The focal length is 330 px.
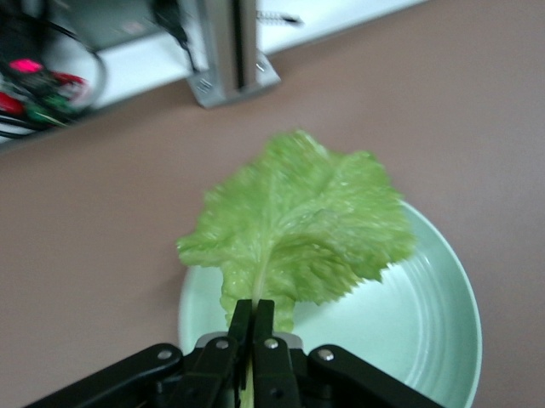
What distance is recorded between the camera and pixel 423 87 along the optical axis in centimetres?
32.5

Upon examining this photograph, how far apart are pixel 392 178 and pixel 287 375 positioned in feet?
0.737

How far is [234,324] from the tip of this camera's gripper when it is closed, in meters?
0.030

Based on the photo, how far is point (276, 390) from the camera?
0.294ft

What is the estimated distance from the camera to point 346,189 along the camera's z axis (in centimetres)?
18.6

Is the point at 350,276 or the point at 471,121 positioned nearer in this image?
the point at 350,276

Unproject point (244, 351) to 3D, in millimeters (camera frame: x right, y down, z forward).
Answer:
(-12, 55, 125)

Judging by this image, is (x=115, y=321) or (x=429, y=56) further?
(x=429, y=56)

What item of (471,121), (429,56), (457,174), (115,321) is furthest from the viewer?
(429,56)

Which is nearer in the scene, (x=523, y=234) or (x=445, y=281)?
(x=445, y=281)

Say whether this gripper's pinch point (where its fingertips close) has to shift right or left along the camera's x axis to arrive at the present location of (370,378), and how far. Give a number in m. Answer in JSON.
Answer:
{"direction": "right", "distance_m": 0.040}

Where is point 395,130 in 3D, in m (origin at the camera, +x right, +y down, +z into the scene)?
(0.111, -0.071, 0.304)

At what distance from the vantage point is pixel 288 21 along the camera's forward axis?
1.155 ft

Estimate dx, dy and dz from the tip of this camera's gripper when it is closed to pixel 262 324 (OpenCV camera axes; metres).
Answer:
(0.005, -0.013, -0.027)

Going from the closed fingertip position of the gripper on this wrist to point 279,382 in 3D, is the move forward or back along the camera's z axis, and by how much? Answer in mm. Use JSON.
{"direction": "back", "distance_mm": 71}

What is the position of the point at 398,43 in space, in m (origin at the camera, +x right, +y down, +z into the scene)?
(0.130, -0.174, 0.347)

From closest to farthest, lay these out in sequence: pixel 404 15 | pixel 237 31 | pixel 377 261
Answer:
pixel 377 261 → pixel 237 31 → pixel 404 15

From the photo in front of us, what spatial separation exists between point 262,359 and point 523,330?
0.233 m

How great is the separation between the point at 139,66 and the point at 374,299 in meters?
0.299

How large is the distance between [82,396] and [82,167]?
22.9 cm

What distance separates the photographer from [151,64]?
0.320 metres

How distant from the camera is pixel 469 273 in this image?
0.257m

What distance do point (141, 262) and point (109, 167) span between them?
89 millimetres

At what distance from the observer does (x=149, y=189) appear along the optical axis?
271mm

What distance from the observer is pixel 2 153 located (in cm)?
27.7

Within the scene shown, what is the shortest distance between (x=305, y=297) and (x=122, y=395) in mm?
106

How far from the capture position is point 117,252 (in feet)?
0.822
